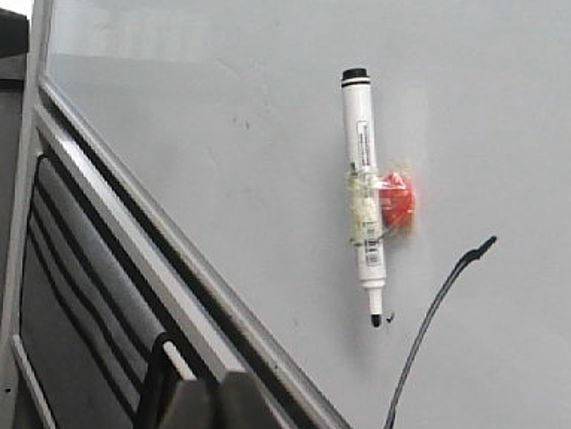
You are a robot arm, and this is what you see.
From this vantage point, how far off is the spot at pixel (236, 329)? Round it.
~21 in
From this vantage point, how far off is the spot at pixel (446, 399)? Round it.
~15 in
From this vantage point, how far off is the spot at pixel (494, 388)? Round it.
~14 in
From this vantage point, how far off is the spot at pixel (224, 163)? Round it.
~22 in
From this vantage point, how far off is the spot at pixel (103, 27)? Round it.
~30 in
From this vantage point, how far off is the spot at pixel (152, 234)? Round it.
~27 in
